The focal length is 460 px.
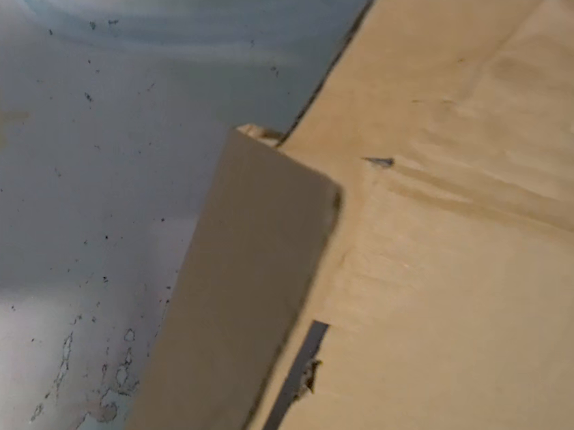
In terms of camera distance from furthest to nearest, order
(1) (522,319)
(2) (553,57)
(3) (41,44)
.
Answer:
1. (1) (522,319)
2. (3) (41,44)
3. (2) (553,57)

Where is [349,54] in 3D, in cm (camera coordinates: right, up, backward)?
(1.0, 2.9, -10.1)

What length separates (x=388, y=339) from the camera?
189 millimetres

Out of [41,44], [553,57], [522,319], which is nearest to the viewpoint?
[553,57]

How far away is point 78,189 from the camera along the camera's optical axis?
17.8cm

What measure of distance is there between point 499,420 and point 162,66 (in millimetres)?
197

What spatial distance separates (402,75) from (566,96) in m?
0.05

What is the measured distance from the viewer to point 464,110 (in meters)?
0.14

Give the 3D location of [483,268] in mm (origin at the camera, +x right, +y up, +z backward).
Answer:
(66, -19, -198)

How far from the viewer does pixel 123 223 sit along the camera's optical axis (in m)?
0.19

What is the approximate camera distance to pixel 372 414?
0.20m

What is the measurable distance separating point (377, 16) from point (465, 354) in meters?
0.15

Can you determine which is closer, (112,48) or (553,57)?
(553,57)

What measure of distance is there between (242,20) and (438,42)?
133mm

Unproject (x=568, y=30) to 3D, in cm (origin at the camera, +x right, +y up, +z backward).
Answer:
(5.4, 3.5, -12.2)

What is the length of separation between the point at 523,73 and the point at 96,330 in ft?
0.51

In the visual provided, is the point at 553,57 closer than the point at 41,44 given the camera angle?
Yes

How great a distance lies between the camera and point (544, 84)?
134 millimetres

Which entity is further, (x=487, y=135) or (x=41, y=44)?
(x=41, y=44)

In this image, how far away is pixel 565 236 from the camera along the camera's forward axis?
208mm

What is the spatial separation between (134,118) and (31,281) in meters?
0.08

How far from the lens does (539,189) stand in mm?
178

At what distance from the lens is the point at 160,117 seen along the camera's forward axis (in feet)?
0.65
